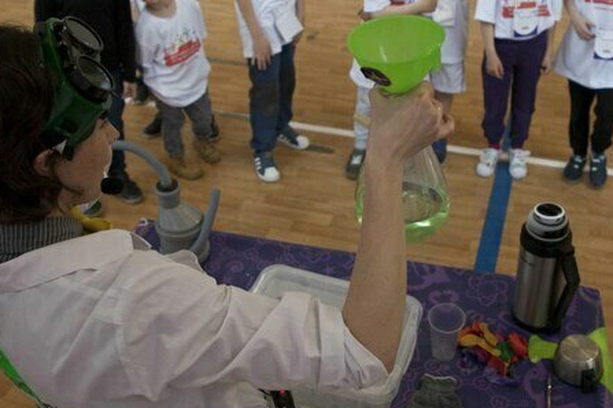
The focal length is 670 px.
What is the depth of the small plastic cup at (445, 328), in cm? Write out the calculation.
Edges: (445, 302), (445, 362)
Real span ~ 19.0 cm
Apparent span = 362 - 302 = 60 px
Distance = focal length * real span / apparent span = 670 * 19.0 / 60 = 212.2 cm
